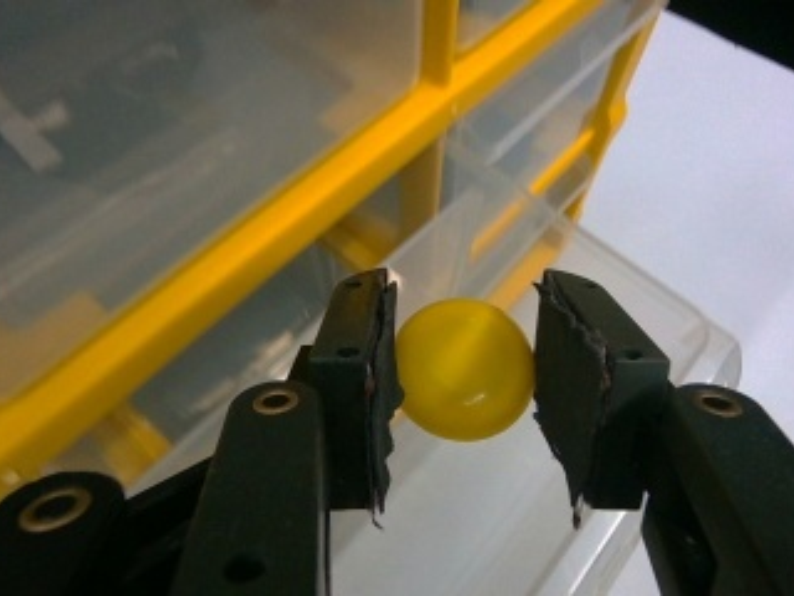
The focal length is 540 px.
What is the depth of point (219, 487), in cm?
5.6
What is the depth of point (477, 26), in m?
0.133
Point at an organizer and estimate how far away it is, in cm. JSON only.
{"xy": [122, 237], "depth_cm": 9.1}
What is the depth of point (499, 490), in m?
0.292
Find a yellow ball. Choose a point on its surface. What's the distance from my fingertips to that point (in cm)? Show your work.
Where the fingertips would meet: at (460, 334), depth: about 11.4 cm
Yellow ball: at (462, 351), depth: about 8.9 cm
Forward = object depth - fingertip depth = 8.9 - 11.4 = -2.5 cm
Right of the fingertips: about -0.2 cm
Down from the fingertips: about 0.1 cm
Straight-line distance = sqrt(forward^2 + right^2 + down^2) = sqrt((-2.5)^2 + (-0.2)^2 + 0.1^2) = 2.5 cm
